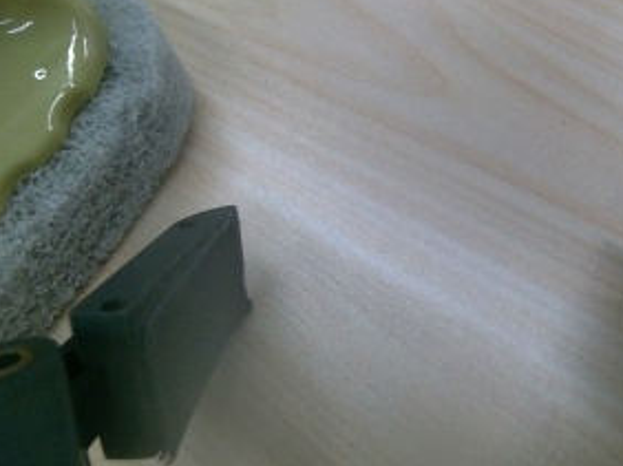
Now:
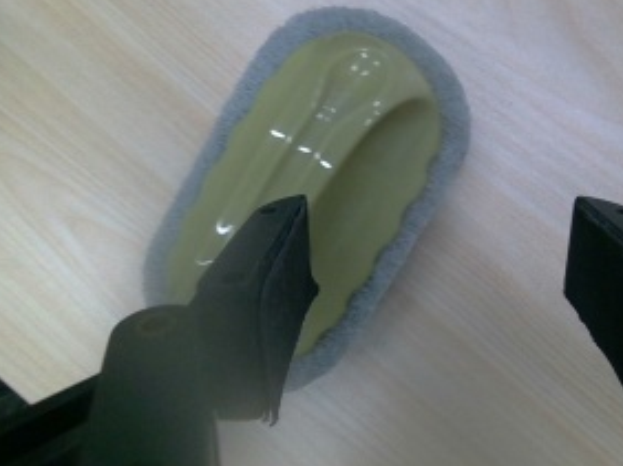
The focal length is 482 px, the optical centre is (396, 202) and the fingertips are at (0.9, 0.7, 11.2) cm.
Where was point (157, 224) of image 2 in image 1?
out of view
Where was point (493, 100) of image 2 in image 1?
[241, 81]
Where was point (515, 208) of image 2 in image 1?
[270, 219]
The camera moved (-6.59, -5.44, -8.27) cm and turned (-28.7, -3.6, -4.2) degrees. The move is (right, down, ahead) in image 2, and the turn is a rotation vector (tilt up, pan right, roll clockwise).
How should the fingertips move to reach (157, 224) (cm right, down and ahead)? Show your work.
Same point in image 1: out of view, so can't triangulate
Estimated depth ≈ 19.1 cm
Right of the camera = (x − centre x) × depth ÷ focal length = (157 − 396) × 19.1 ÷ 482 = -9.5 cm
Down from the camera = (y − centre y) × depth ÷ focal length = (224 − 202) × 19.1 ÷ 482 = 0.9 cm
Offset = (right, down, depth) − fingertips = (-9.5, 0.9, 19.1) − (0.9, 0.7, 11.2) = (-10.4, 0.2, 7.9) cm
Is that point where the fingertips would close? no
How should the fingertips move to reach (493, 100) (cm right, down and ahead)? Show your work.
Same point in image 1: (241, 81)
Lens distortion: small
With the camera's turn undone = (241, 81) rotated by (28.7, 3.6, 4.2) degrees = (253, -253)
Shift in y = -253 − 100 = -353 px
Pixels from centre = -253 − 202 = -455 px
Depth = (focal length × move down − pixels from centre × move ahead) ÷ shift = (482 × (-5.44) − (-455) × (-8.27)) ÷ (-353) = (-2622.08 − 3762.85) ÷ (-353) = -6384.93 ÷ (-353) = 18.1 cm
Right of the camera = (x − centre x) × depth ÷ focal length = (493 − 396) × 18.1 ÷ 482 = 3.6 cm
Down from the camera = (y − centre y) × depth ÷ focal length = (100 − 202) × 18.1 ÷ 482 = -3.8 cm
Offset = (right, down, depth) − fingertips = (3.6, -3.8, 18.1) − (0.9, 0.7, 11.2) = (2.7, -4.5, 6.9) cm
Is that point where the fingertips would close? no
